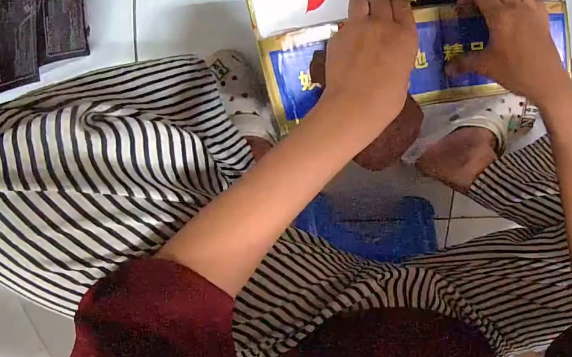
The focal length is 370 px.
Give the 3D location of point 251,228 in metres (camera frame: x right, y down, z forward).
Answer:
(-0.021, 0.030, 0.224)

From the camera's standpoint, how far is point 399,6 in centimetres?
27.1

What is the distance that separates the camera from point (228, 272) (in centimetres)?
22.3

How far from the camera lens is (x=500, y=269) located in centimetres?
33.7

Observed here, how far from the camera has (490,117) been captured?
44.3 cm

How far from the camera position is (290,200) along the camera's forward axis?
0.759 ft

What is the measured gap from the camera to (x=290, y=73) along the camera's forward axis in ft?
1.096

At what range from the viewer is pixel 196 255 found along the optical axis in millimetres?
216

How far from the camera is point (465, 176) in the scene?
0.427m

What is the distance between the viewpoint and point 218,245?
219mm
